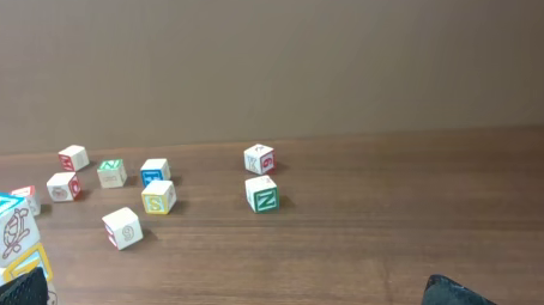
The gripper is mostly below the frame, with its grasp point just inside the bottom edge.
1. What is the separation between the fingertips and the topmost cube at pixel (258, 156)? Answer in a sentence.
Distance is 43.6 centimeters.
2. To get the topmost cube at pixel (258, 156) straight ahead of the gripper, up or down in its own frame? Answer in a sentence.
The gripper should go down.
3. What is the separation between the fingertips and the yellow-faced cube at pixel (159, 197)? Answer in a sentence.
Distance is 38.0 centimeters.
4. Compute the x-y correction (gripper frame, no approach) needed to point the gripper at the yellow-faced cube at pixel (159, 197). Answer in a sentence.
Go 9.1 centimeters left and 17.2 centimeters down.
